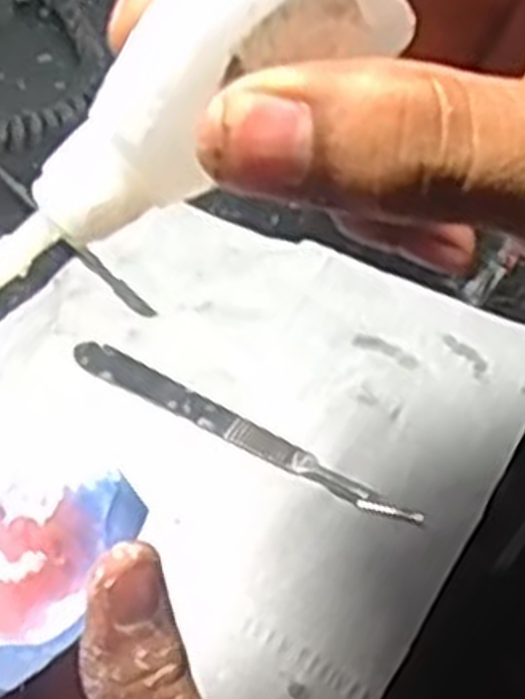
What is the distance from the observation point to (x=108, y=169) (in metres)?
0.182

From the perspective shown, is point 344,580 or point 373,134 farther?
point 344,580

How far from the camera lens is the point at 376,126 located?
6.88 inches

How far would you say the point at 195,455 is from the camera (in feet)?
1.245

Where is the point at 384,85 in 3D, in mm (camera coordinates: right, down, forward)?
(18, -38, 176)

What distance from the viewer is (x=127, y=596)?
22.4 cm

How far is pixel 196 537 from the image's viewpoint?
35.5 cm

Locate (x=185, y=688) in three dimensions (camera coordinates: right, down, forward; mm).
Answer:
(-16, 71, 230)

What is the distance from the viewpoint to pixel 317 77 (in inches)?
6.97

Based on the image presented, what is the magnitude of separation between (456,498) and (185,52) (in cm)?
21.9

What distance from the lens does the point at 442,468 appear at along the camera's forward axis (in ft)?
1.215

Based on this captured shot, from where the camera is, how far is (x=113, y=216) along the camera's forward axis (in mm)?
186

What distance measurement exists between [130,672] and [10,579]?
0.130ft

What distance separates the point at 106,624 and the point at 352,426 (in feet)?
0.576

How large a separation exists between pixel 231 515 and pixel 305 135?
204 mm

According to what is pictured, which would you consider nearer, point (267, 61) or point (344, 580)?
point (267, 61)

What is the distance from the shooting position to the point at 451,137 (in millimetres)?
174

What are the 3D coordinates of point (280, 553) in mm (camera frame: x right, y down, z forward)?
(6, 64, 352)

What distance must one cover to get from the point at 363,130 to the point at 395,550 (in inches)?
7.92

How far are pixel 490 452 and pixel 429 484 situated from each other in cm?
2.2
